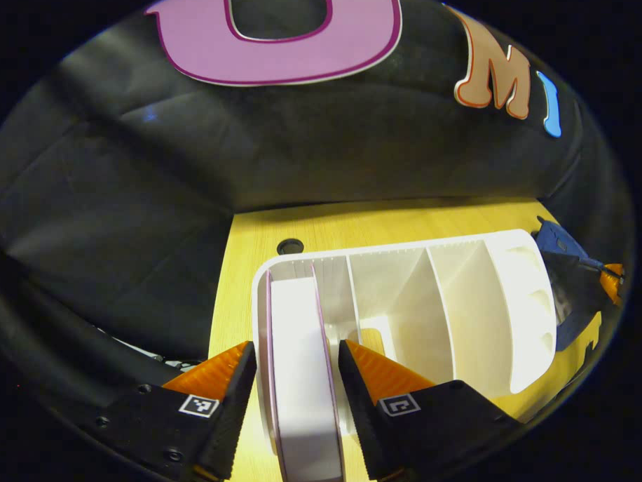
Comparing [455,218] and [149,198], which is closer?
[149,198]

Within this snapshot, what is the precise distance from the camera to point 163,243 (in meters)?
0.344

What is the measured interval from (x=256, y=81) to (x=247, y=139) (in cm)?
10.3

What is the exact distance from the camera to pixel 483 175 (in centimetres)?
40.5

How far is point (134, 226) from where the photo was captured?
0.283 meters

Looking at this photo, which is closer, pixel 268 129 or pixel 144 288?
pixel 268 129

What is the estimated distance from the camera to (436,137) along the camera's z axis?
1.029 ft

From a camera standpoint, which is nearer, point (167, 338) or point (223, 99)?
point (223, 99)

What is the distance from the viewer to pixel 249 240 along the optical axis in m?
0.448

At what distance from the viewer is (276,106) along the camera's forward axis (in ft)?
0.762

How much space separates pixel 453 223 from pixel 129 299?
0.742 metres

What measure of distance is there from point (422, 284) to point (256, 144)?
295 millimetres

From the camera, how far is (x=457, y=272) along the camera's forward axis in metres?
0.249

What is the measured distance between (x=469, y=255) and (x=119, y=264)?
536 millimetres

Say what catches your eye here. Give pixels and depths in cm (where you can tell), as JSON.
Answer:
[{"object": "bookshelf", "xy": [480, 306], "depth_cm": 20.7}, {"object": "book", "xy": [303, 384]}]

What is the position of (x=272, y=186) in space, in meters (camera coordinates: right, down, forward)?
(-0.083, -0.109, 0.379)

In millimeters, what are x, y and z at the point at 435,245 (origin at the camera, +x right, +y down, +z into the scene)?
(116, 5, 206)

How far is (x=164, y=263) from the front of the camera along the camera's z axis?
35.5 centimetres
